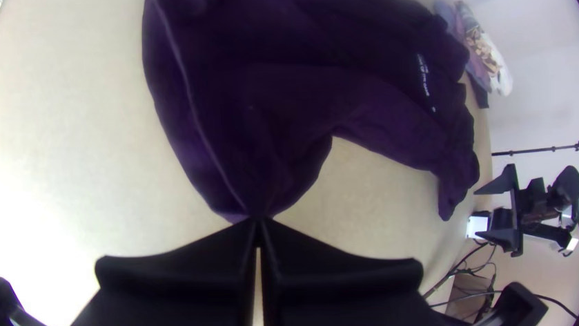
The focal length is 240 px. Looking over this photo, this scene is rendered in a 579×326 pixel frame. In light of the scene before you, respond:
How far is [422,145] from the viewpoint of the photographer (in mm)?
319

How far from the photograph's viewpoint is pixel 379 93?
0.270 metres

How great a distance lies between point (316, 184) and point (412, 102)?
190 millimetres

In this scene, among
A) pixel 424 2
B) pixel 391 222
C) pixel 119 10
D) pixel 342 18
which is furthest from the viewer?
pixel 424 2

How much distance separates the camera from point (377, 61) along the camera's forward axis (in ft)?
0.980

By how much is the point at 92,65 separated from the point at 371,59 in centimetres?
33.1

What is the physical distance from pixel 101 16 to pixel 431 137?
1.512 feet

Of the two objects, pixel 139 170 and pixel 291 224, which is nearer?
pixel 139 170

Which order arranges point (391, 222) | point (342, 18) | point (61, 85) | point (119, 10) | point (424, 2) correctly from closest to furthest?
1. point (61, 85)
2. point (119, 10)
3. point (342, 18)
4. point (391, 222)
5. point (424, 2)

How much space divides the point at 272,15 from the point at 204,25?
7.5 cm

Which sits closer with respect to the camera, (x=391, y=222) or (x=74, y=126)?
(x=74, y=126)

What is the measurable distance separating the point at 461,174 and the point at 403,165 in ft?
0.526

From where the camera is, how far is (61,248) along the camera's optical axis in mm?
128

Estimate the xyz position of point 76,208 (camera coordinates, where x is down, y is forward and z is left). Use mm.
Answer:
(41, 141, 180)

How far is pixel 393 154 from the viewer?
0.307 metres

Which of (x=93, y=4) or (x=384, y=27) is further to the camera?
(x=384, y=27)

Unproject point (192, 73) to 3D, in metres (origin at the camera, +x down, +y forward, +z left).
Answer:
(-0.080, 0.187, 0.084)

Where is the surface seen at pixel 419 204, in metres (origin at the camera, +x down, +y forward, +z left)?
(0.066, 0.345, -0.216)

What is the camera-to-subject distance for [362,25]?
288 millimetres

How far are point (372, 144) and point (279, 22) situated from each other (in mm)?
181

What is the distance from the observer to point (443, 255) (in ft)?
1.304

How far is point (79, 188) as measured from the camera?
0.469 feet

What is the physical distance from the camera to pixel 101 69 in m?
0.154
